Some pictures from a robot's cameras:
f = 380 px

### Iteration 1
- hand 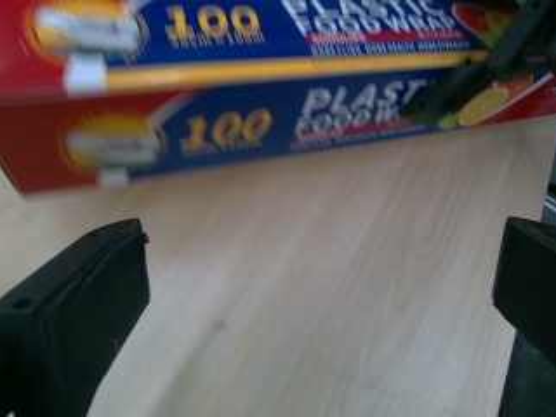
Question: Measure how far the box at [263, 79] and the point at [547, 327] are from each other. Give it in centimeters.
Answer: 11.3cm


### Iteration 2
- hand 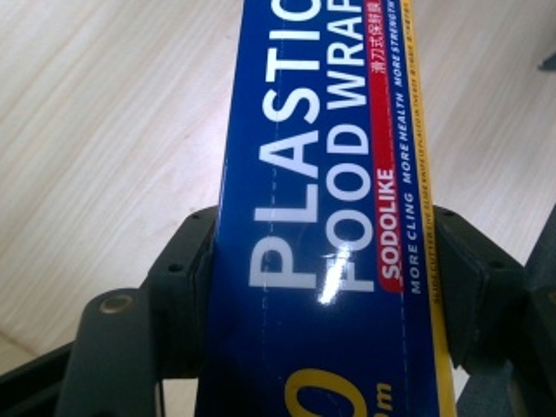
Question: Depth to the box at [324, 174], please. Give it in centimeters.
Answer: 9.4cm

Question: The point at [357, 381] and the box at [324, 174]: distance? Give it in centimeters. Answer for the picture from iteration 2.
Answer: 4.7cm

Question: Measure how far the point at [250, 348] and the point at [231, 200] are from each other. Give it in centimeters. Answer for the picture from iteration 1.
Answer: 8.1cm

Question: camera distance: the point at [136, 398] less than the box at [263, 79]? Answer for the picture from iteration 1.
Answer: no

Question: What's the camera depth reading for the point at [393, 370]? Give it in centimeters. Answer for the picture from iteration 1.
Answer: 19.4cm

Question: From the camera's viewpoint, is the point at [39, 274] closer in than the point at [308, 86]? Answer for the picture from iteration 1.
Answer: yes

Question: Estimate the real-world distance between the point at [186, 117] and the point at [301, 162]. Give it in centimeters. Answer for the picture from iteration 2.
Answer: 19.1cm

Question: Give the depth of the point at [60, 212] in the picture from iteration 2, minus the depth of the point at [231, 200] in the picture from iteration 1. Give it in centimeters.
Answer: 3.5cm

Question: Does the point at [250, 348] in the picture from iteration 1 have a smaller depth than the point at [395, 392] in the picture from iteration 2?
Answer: no

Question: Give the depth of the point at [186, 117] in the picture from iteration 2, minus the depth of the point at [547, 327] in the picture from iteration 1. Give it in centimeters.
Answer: 19.0cm

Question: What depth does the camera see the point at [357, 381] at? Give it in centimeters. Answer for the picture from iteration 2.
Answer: 7.6cm

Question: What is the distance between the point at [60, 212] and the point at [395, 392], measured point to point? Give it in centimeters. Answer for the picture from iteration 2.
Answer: 24.6cm

